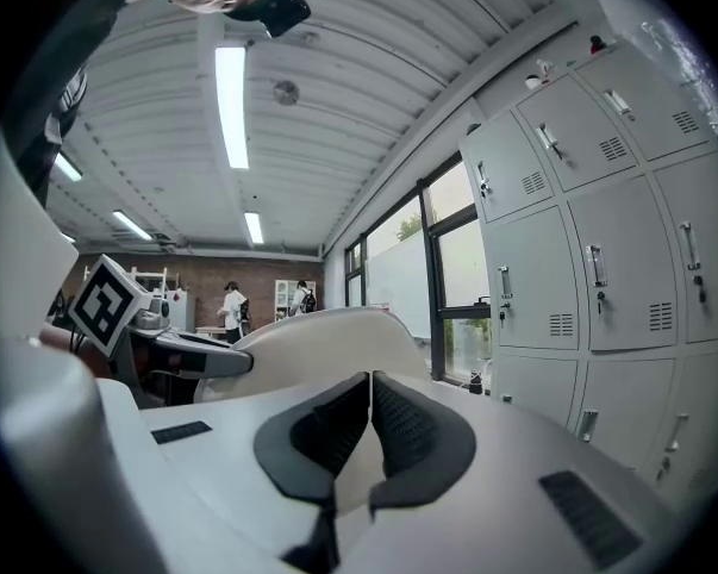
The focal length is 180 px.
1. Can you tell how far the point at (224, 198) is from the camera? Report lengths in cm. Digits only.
258.9
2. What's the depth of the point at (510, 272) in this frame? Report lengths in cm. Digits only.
50.9
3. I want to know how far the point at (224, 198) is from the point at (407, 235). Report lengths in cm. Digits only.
319.2
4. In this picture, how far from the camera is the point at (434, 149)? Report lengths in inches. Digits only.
59.4
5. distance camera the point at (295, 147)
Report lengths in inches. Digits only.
71.7
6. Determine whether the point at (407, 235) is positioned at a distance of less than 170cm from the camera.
no
